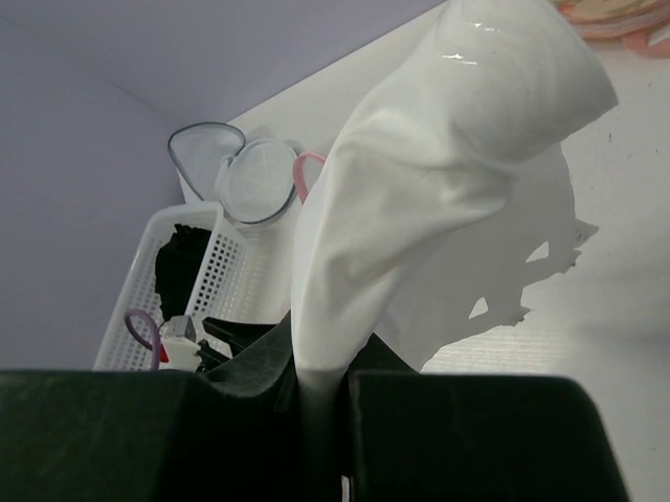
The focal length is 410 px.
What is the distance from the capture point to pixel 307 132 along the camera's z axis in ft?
2.432

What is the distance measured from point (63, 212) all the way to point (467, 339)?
78.0 cm

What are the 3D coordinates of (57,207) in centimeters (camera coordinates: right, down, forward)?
(-55.0, -7.9, 78.0)

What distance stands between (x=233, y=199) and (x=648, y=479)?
2.167 feet

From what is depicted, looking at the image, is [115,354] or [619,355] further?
[115,354]

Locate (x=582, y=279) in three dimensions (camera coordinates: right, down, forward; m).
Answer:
(0.217, 0.028, 0.371)

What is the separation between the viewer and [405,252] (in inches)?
3.86

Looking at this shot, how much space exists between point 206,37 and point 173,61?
0.361 ft

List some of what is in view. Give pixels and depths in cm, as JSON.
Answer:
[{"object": "pink strap", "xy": [646, 42], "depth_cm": 40.5}, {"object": "bra", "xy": [180, 267], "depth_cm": 71.8}, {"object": "smooth white garment", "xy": [440, 156], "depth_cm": 9.4}, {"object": "white perforated basket", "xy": [225, 278], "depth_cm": 64.8}]

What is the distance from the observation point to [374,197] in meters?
0.099

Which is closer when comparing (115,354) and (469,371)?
(469,371)

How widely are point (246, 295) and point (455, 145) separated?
0.627m

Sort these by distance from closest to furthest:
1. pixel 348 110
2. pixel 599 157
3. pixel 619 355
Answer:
pixel 619 355 → pixel 599 157 → pixel 348 110

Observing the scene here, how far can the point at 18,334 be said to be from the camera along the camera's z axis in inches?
27.79

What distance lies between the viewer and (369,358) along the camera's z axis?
0.279 feet

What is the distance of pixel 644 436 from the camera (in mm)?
306

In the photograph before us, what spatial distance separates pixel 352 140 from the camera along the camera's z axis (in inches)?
3.97

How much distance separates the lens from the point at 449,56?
98 millimetres
